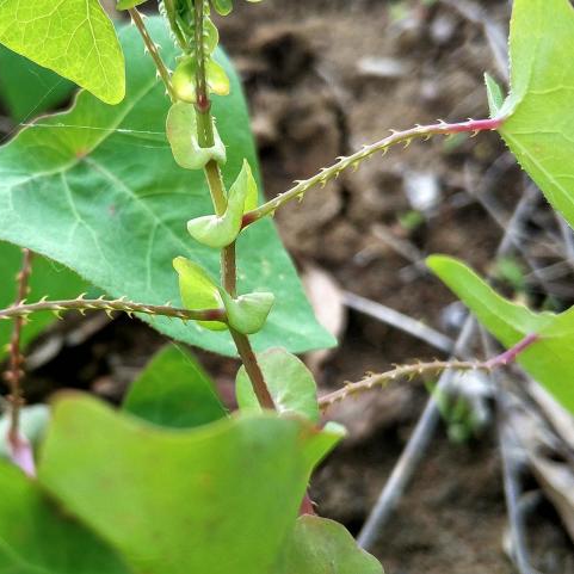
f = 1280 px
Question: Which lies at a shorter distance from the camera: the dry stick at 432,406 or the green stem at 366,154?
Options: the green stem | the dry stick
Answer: the green stem

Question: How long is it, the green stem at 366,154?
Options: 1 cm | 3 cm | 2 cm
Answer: 3 cm

